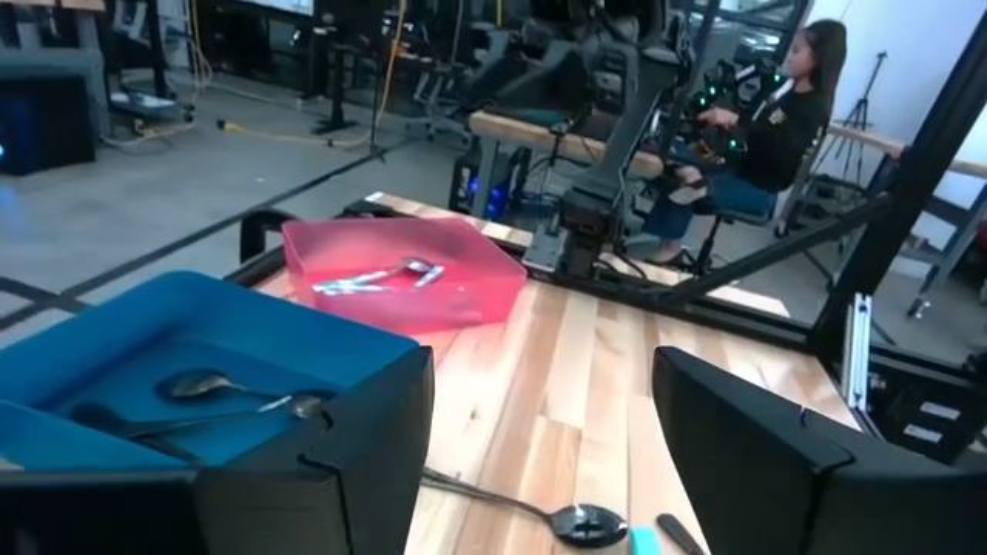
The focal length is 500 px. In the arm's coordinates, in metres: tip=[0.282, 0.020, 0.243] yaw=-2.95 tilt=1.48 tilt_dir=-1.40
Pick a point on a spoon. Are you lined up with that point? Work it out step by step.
Spoon: pixel (588, 526)
Spot straight below the gripper: below the picture
Gap right in the picture ≈ 0.107 m
Gap up in the picture ≈ 0.163 m
Picture right, in the arm's axes = (cos(yaw), sin(yaw)) = (cos(-2.95), sin(-2.95)) = (-0.982, -0.190)
Picture up, in the arm's axes = (-sin(yaw), cos(yaw)) = (0.190, -0.982)
Move = gap right · picture right + gap up · picture up = 0.107 · (-0.982, -0.190) + 0.163 · (0.190, -0.982) = (-0.074, -0.180) m
Target = tip + move = (0.282, 0.020) + (-0.074, -0.180) = (0.208, -0.160) m
Length of the move = √((-0.074)² + (-0.180)²) = 0.195 m
Lined up (within 0.02 m)? 0.195 ≥ 0.02, so no
